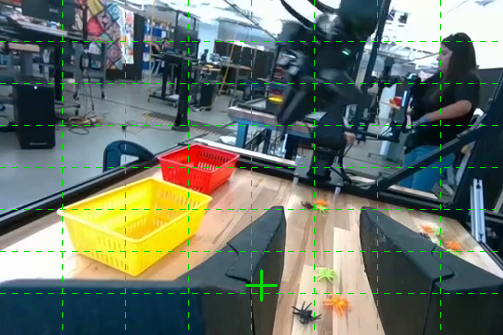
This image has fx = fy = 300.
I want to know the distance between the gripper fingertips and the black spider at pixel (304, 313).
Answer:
Approximately 27.7 centimetres.
